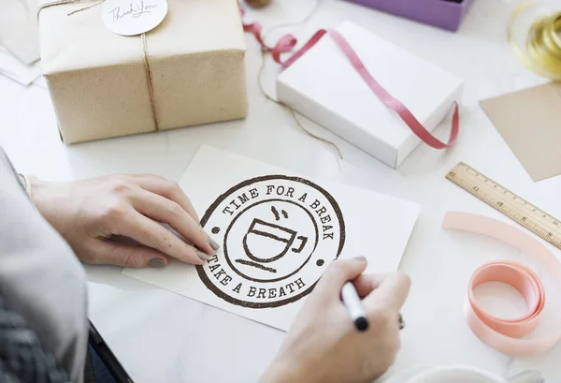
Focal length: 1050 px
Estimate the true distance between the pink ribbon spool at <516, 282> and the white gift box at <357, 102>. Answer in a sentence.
In the real scene, the pink ribbon spool at <516, 282> and the white gift box at <357, 102> are separated by 8.8 inches, point to point.
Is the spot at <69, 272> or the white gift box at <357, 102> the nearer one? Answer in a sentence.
Out of the spot at <69, 272> and the white gift box at <357, 102>, closest to the camera is the spot at <69, 272>.
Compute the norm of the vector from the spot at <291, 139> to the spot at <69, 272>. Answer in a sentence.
In the real scene, the spot at <291, 139> and the spot at <69, 272> are separated by 12.0 inches, point to point.
